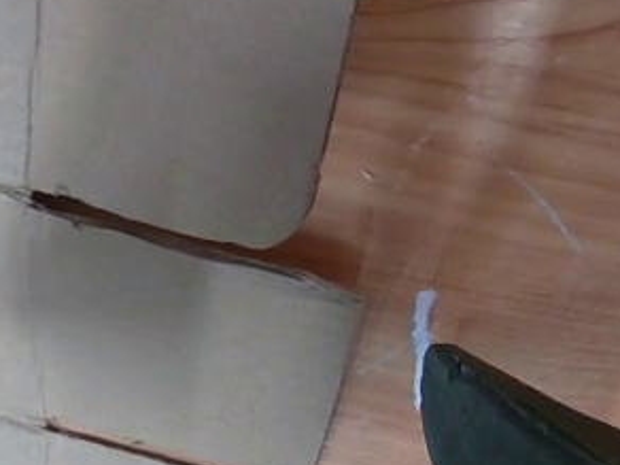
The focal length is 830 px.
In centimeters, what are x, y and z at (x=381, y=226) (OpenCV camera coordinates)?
(1.2, -0.1, 14.9)

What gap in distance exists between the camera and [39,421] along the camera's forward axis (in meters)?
0.17

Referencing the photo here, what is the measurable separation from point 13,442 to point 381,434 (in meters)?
0.08

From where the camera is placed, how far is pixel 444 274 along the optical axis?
151mm

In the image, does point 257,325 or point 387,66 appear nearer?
point 387,66

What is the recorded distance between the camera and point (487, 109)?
0.14 metres

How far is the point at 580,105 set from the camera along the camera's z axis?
5.40 inches

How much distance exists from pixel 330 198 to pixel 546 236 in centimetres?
3.7

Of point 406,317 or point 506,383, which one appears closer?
point 506,383

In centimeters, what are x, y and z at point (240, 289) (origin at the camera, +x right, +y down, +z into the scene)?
(-1.3, 1.1, 15.6)

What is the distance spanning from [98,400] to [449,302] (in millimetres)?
75

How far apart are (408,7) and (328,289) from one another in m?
0.05

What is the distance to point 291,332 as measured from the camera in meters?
0.16

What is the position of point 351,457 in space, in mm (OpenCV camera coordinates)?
(8, 46, 170)

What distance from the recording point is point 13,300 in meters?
0.16

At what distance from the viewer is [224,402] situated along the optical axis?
0.17 m

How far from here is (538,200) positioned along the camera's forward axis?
0.473 ft

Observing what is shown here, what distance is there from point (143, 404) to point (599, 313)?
89mm

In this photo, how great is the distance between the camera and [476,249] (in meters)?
0.15

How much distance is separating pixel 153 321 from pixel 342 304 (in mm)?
37
